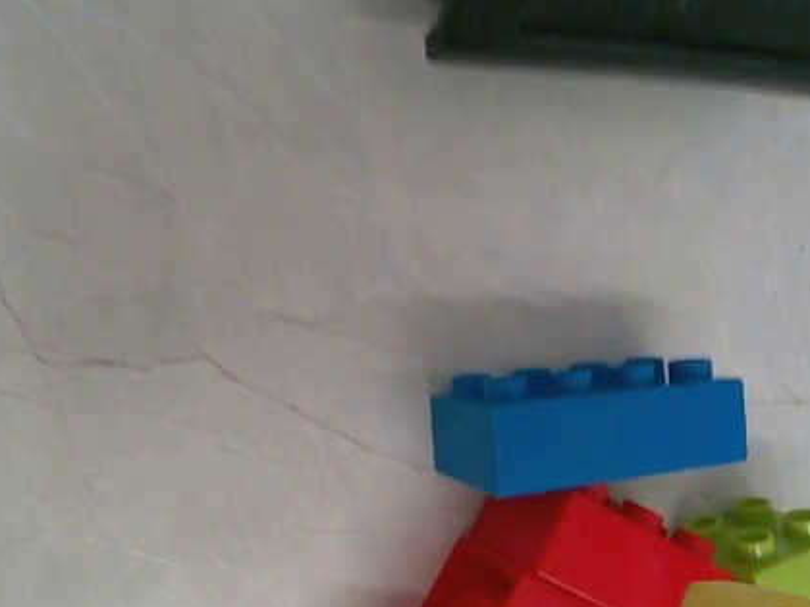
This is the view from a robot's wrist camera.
The length of the blue lego at pixel 529,432 is what (cm)? Leave out the unit. 6.9
From this photo, how wide is the blue lego at pixel 529,432 (cm)? Leave out the unit. 2.6
How far away from the viewer does the blue lego at pixel 529,432 sit (cm)? Leave out the unit. 15.6
Work out how far the green lego at pixel 795,554 is from the camera's viewpoint. (Unit: cm) Leave out the unit. 17.5
